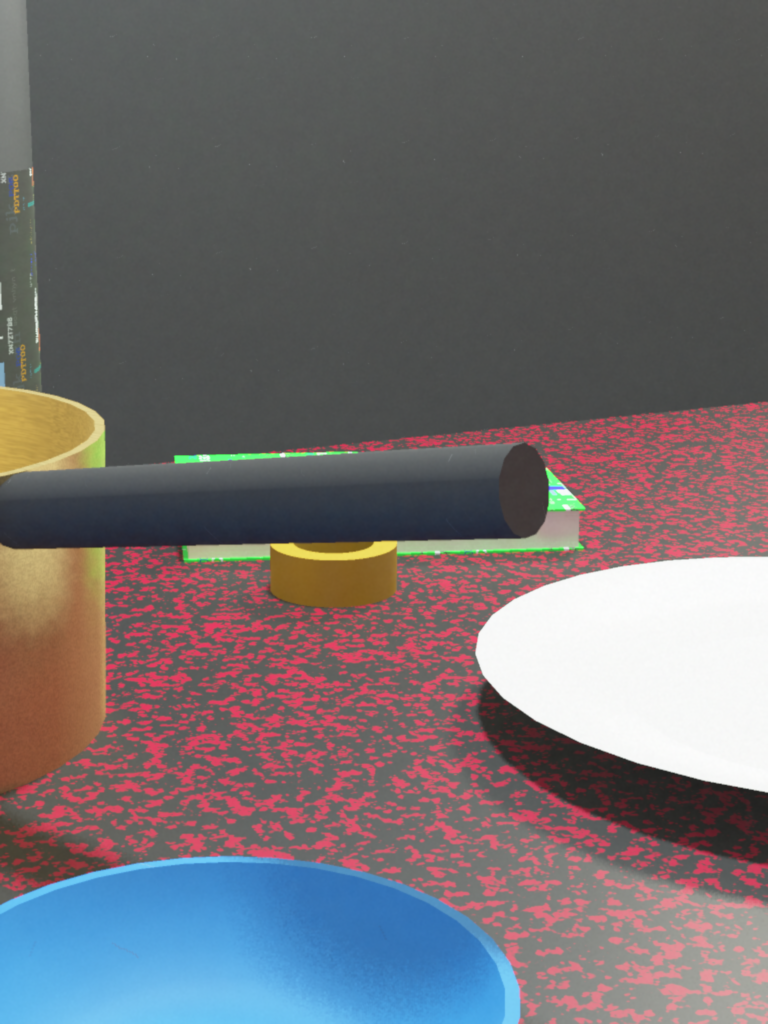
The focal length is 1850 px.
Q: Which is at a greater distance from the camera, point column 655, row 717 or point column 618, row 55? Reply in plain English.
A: Point column 618, row 55 is more distant.
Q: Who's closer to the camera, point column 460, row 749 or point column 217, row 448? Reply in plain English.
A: Pretty sure it's point column 460, row 749.
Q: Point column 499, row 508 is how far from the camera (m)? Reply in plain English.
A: Roughly 0.414 m from the viewpoint.
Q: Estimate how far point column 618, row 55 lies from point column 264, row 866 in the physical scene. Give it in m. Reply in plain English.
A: I get 0.926 m.
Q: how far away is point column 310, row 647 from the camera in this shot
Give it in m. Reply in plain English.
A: Roughly 0.666 m from the viewpoint.
